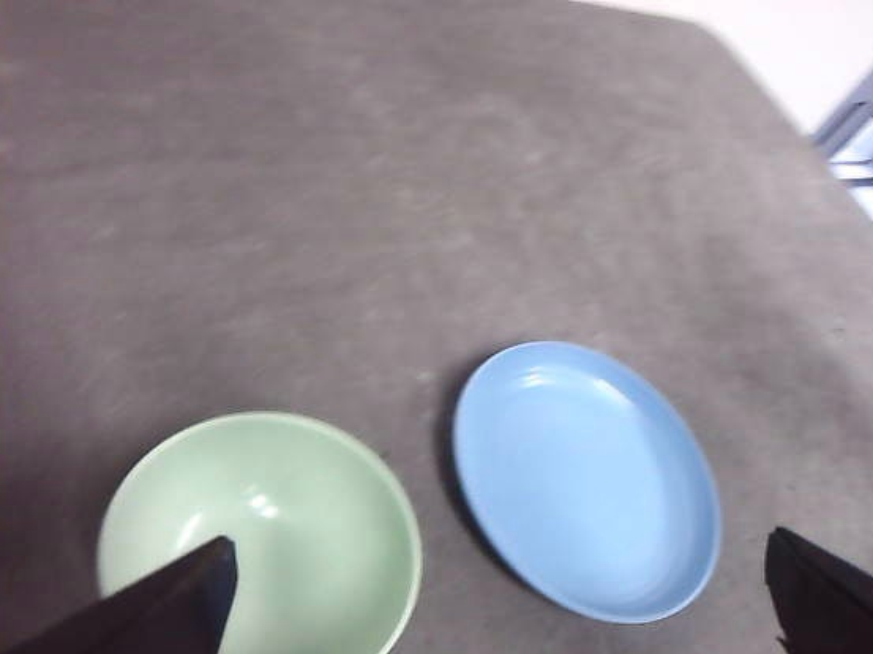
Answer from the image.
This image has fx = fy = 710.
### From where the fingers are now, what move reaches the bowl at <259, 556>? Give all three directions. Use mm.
left by 125 millimetres, down by 141 millimetres, forward by 205 millimetres

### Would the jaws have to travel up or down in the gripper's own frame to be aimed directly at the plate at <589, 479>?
down

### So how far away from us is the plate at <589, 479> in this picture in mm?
490 millimetres

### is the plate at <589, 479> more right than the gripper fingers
yes

